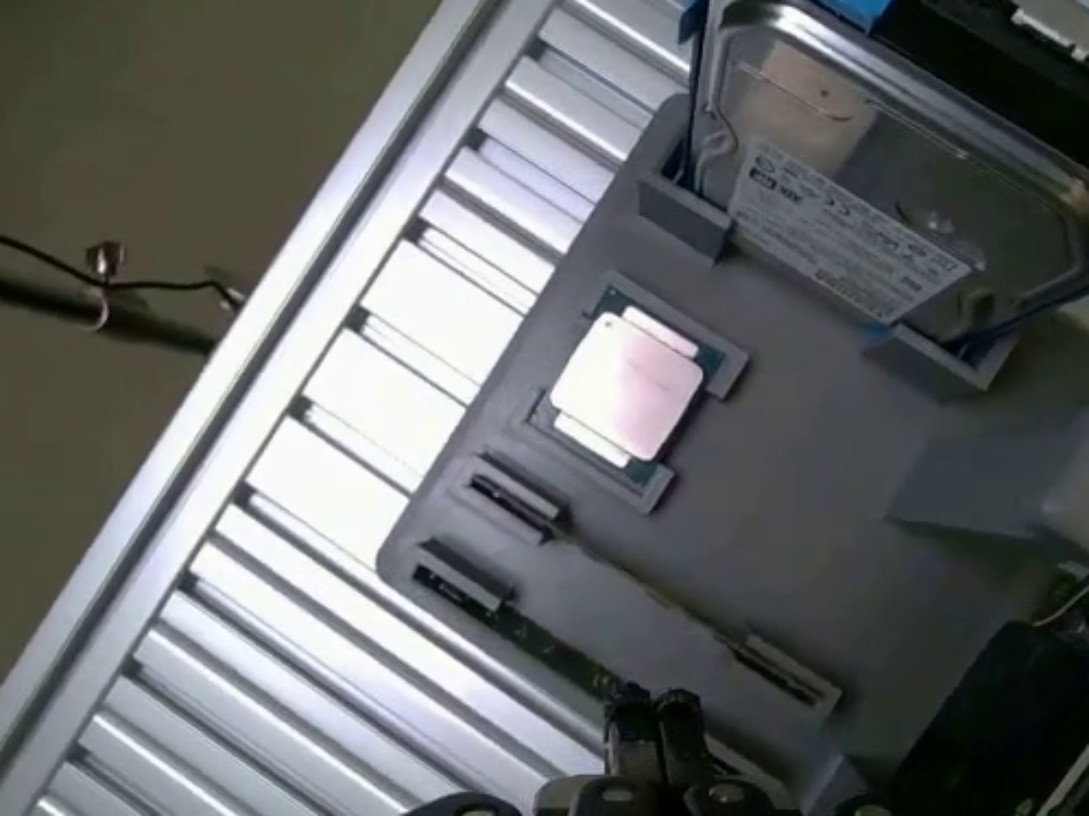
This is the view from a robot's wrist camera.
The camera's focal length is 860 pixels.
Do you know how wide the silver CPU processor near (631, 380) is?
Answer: ~4.2 centimeters
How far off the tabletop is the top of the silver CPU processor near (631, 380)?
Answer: ~2.3 centimeters
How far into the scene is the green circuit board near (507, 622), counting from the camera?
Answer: ~29.3 centimeters
